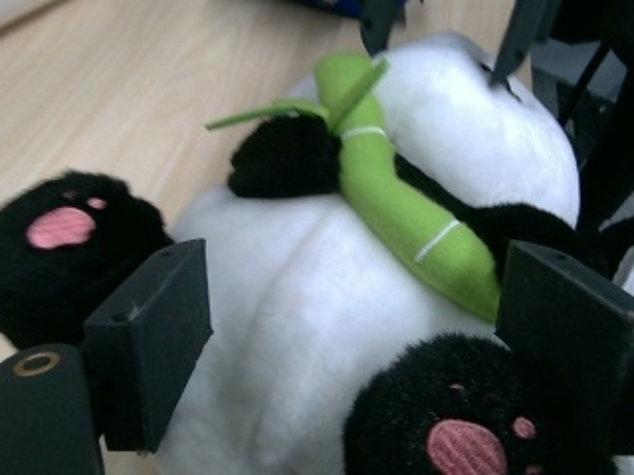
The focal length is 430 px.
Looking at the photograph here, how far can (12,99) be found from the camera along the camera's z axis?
26.3 centimetres

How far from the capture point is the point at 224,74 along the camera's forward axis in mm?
300

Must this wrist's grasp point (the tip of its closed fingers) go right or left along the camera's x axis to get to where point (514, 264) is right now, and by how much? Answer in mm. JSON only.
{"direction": "right", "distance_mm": 31}

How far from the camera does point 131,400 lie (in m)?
0.07

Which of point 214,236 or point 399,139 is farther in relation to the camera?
point 399,139

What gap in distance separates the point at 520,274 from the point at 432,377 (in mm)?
29

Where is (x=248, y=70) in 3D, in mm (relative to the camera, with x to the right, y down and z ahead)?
(-49, -119, 305)

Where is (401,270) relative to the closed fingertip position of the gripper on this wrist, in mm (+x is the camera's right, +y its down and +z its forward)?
(13, 1, 1)

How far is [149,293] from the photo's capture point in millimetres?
71

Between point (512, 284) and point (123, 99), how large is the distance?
0.27 metres

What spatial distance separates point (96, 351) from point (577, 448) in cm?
7.8

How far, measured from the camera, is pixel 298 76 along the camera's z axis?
309mm

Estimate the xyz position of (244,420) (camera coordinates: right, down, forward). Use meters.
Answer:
(-0.018, 0.045, 0.106)

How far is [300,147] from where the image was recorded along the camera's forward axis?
0.13 meters

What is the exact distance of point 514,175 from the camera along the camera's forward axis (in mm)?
148

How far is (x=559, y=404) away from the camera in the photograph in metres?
0.07

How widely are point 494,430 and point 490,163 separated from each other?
9.9 cm

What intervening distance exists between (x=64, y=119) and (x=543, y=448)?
0.29m

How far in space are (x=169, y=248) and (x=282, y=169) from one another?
0.04 meters

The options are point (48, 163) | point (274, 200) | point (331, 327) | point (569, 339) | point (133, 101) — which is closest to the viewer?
point (569, 339)

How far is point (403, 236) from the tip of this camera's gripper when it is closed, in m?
0.01

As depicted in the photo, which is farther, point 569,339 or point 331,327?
point 331,327

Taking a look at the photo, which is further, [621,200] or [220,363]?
[621,200]

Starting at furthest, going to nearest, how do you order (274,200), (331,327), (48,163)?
(48,163), (274,200), (331,327)

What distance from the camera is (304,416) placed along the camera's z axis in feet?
0.33

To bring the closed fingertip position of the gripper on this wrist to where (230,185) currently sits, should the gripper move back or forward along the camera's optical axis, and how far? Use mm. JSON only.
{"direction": "forward", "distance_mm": 24}

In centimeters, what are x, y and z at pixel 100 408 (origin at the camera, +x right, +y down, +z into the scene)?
(-3.2, 2.5, 6.3)
